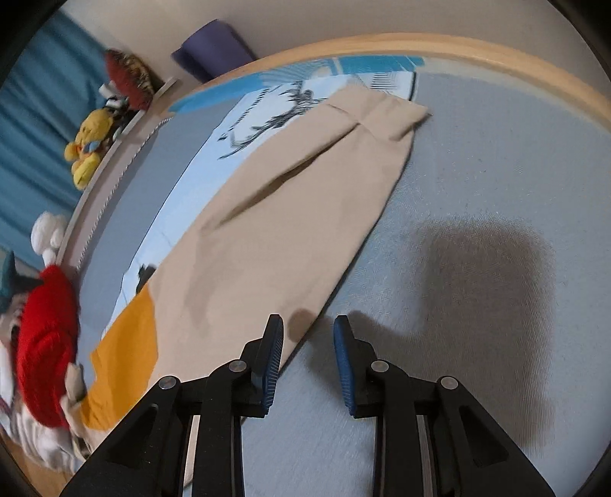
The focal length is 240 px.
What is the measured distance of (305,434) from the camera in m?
0.113

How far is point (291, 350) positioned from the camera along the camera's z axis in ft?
0.442

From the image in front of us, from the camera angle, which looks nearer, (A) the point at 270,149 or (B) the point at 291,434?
(B) the point at 291,434

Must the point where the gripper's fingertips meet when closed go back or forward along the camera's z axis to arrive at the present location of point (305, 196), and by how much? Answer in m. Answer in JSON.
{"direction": "forward", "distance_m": 0.045}

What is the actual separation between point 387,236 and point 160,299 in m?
0.231

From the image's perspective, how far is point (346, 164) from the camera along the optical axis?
16.7 centimetres

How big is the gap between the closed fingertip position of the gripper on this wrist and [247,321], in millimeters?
49

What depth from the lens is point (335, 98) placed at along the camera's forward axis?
0.665 ft

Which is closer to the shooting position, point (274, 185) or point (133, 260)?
point (274, 185)

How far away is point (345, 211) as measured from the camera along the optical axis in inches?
6.05

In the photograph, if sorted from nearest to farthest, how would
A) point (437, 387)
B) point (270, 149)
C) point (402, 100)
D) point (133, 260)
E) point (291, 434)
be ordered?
1. point (437, 387)
2. point (291, 434)
3. point (402, 100)
4. point (270, 149)
5. point (133, 260)

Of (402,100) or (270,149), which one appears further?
(270,149)

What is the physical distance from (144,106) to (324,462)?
118.4cm

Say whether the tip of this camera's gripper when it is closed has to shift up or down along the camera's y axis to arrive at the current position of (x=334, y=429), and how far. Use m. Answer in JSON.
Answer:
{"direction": "down", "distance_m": 0.059}

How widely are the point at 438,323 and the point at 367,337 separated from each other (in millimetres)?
40

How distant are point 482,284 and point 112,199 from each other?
108.5cm

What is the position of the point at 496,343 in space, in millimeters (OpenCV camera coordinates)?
(95, 41, 84)

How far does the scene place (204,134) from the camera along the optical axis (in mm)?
367

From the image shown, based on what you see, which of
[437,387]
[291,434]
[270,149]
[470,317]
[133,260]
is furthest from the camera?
[133,260]

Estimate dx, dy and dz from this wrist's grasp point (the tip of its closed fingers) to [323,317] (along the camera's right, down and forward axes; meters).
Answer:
(0.009, -0.002, 0.009)

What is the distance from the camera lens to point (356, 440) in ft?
0.328

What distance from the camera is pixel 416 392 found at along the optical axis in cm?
6.6

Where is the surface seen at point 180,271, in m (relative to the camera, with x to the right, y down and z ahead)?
(-0.128, 0.011, 0.216)

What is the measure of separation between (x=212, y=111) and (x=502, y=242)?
54.1 cm

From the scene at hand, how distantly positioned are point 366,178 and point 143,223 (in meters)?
0.397

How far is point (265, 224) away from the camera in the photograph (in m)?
0.181

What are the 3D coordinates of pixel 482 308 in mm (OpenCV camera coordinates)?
(89, 25, 94)
